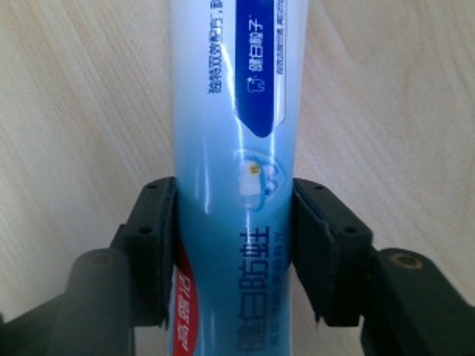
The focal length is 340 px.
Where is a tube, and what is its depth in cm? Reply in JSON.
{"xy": [237, 39], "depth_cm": 7.7}
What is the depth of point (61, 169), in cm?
12.5
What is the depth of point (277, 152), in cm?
7.9
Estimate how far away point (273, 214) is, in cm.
7.8
